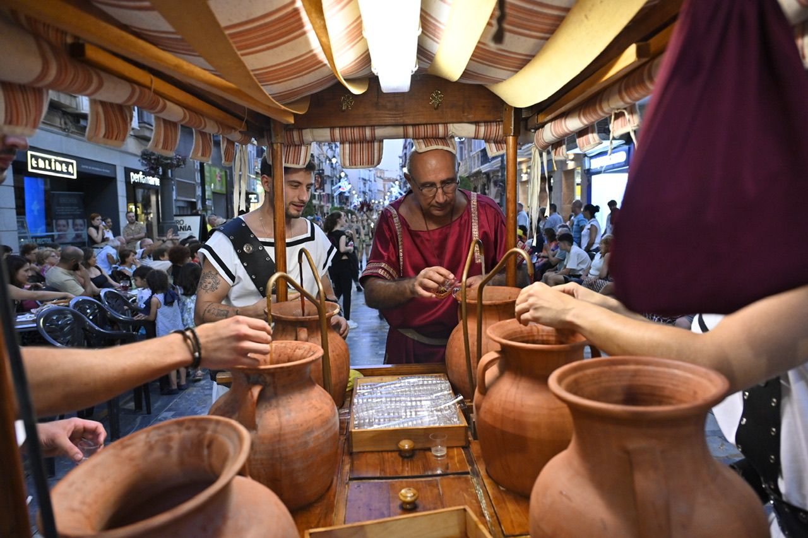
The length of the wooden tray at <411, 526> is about 29 cm.
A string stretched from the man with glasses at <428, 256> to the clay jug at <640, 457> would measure 138 cm.
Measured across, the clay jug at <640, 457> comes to 33 cm.
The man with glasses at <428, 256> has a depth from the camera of 218 cm.
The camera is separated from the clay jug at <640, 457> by 85 cm.
